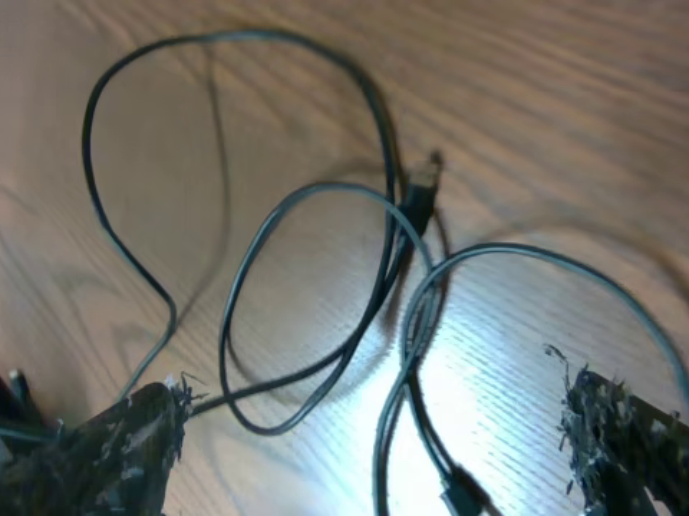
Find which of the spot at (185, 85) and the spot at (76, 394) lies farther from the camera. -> The spot at (76, 394)
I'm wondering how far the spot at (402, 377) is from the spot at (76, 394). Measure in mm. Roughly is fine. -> About 337 mm
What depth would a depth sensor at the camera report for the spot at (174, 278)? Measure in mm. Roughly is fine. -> About 352 mm
